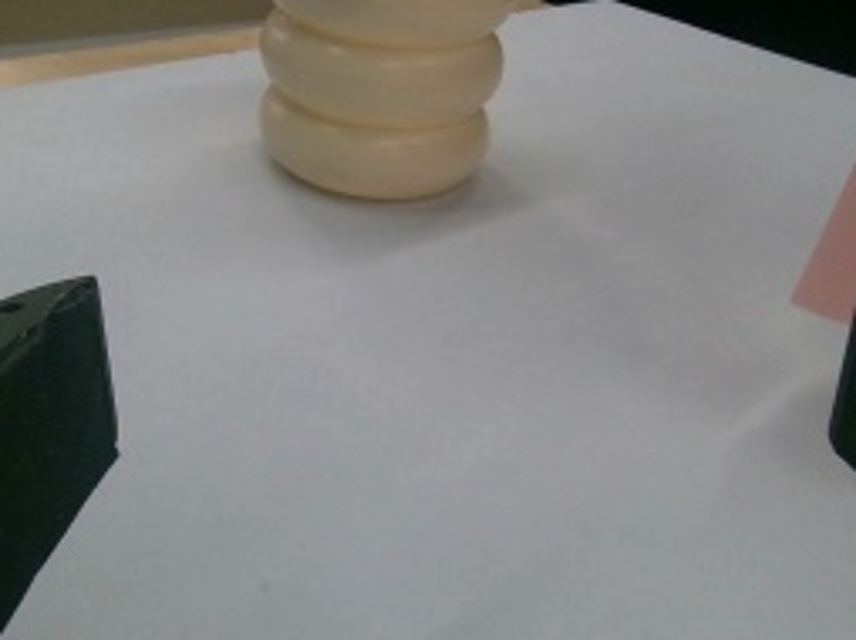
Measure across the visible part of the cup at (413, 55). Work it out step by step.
Actual size ≈ 9.6 cm
Endpoints: (261, 55), (500, 55)
Size in the image = 500 − 261 = 239 px
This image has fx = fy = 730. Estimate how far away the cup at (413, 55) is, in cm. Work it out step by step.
Depth = focal length × actual size / size in the image = 730 × 9.6 / 239 = 29.3 cm
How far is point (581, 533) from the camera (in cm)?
18.3
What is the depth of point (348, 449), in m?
0.20
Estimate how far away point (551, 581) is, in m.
0.17
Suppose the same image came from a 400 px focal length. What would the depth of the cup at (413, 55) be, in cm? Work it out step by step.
Depth = focal length × actual size / size in the image = 400 × 9.6 / 239 = 16.1 cm
